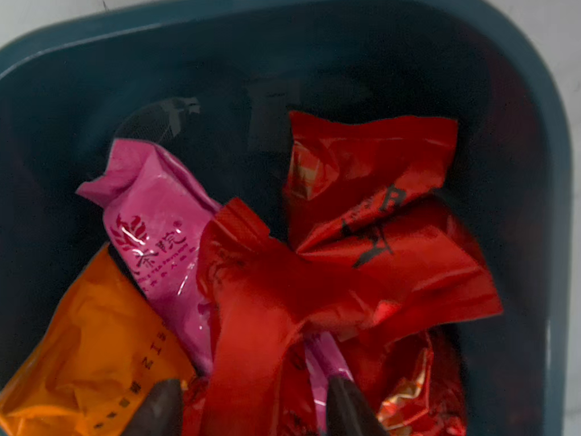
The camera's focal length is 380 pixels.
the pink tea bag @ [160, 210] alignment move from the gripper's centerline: left by 3.2 centimeters and up by 2.5 centimeters
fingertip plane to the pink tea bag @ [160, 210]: 4.5 centimeters
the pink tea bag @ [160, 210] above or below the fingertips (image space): above
